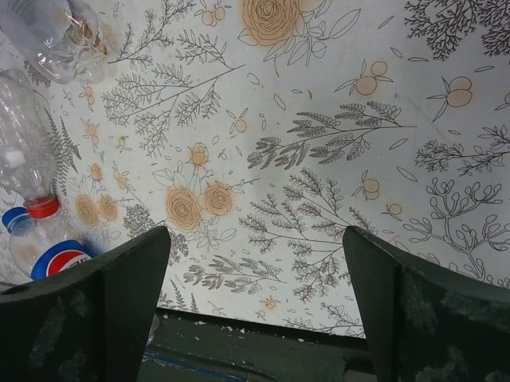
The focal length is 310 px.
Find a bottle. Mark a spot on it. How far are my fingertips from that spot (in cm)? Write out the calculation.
Where the fingertips would meet: at (254, 235), depth ≈ 14.9 cm
Bottle: at (27, 155), depth ≈ 31.9 cm
Ahead = object depth - fingertip depth = 31.9 - 14.9 = 17.0 cm
Right of the fingertips ≈ -23.7 cm
Down from the fingertips ≈ -6.0 cm
Distance = √(ahead² + right² + down²) = √(17.0² + (-23.7)² + (-6.0)²) = 29.8 cm
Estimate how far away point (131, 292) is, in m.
0.106
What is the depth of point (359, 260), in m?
0.127
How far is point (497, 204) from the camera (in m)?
0.165
